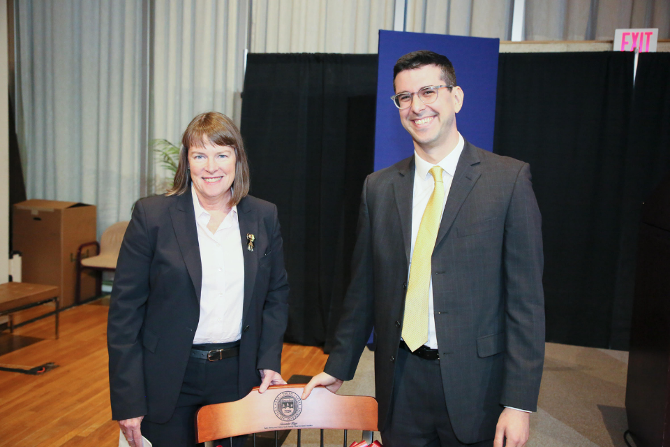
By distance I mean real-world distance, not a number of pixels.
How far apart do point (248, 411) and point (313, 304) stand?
330 centimetres

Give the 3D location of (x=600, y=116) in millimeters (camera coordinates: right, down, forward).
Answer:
(2368, -949, 4594)

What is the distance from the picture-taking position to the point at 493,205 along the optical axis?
58.1 inches

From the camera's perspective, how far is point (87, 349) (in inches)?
175

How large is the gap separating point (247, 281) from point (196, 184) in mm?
374

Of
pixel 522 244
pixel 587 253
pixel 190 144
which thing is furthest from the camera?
pixel 587 253

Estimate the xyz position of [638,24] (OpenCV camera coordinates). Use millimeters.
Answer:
(2821, -1854, 4793)

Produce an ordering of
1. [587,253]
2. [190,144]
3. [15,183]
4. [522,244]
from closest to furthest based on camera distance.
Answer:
[522,244]
[190,144]
[587,253]
[15,183]

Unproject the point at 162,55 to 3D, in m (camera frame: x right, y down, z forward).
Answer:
(-1.93, -1.88, 5.79)

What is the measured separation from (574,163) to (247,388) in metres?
3.96

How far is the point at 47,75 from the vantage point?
6180 millimetres

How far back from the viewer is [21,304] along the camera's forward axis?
13.6ft

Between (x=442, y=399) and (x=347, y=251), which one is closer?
(x=442, y=399)

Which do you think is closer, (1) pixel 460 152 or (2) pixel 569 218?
(1) pixel 460 152

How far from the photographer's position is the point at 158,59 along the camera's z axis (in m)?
5.79

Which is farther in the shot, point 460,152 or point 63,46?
point 63,46

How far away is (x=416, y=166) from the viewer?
1.65 metres

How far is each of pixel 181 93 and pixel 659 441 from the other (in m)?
5.31

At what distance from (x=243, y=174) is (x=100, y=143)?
4983 millimetres

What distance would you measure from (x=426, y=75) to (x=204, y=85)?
182 inches

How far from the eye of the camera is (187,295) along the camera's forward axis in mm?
1706

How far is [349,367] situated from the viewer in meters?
1.67

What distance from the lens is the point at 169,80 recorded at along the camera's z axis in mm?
5793
